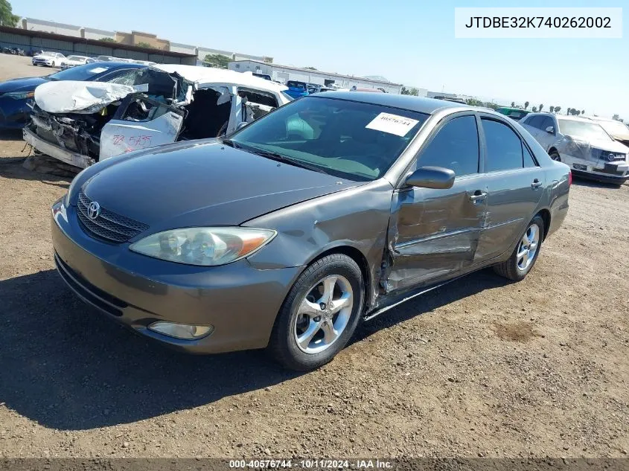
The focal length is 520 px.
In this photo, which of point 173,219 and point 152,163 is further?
point 152,163

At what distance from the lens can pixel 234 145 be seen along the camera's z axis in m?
3.99

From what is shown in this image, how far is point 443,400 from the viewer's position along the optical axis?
10.3 ft

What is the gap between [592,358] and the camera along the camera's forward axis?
3988 millimetres

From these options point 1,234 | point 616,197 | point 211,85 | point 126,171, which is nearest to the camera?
point 126,171

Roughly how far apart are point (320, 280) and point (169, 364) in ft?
3.37

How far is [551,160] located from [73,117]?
5.88 m

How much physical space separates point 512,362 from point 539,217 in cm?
210

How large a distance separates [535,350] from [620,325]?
1296 millimetres

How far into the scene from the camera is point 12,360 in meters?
2.87

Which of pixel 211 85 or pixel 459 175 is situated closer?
pixel 459 175

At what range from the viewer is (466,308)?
459 centimetres

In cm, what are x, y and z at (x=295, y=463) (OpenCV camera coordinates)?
(-9, 107, 243)

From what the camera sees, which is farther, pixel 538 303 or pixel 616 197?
pixel 616 197

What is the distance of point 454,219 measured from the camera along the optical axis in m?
3.87

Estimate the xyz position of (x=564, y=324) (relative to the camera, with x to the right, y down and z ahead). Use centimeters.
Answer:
(220, 78, 456)

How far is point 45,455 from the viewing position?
2.24m

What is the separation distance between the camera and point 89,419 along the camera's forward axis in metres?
2.51

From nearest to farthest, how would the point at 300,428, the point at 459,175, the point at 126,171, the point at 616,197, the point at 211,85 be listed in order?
the point at 300,428 < the point at 126,171 < the point at 459,175 < the point at 211,85 < the point at 616,197

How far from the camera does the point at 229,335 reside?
8.83 feet

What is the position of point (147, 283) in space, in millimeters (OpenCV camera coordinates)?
(-825, 235, 2551)

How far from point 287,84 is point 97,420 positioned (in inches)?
1274

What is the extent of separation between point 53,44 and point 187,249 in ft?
238
